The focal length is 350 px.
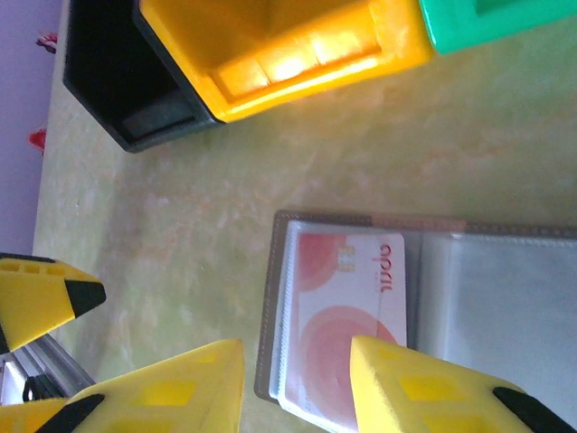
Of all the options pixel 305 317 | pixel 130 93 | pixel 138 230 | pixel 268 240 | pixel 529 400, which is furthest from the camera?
pixel 138 230

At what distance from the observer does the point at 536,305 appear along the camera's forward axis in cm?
11.4

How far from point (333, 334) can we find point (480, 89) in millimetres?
121

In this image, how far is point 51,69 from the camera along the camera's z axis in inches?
24.88

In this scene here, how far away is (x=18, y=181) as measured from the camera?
60.6cm

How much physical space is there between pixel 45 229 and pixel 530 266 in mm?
598

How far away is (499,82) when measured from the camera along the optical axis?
13.5 cm

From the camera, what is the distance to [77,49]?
0.819 feet

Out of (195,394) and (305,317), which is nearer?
(195,394)

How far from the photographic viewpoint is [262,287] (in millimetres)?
211

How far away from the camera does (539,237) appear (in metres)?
0.12

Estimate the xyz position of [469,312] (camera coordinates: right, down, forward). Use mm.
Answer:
(66, 35, 126)

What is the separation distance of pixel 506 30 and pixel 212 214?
0.637 ft

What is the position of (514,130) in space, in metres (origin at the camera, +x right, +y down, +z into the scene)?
(0.085, -0.032, 0.130)

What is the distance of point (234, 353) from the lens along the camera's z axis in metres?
0.08

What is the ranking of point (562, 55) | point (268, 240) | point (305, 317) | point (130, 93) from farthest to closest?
point (130, 93), point (268, 240), point (305, 317), point (562, 55)

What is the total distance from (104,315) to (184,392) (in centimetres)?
33.7

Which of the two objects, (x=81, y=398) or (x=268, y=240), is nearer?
(x=81, y=398)

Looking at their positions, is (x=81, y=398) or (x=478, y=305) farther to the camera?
(x=478, y=305)

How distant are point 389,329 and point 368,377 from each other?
7.5cm

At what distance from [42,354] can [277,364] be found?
1.525 feet

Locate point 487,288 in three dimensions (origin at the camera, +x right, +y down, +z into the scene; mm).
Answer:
(71, 26, 124)

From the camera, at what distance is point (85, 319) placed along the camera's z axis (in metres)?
0.39
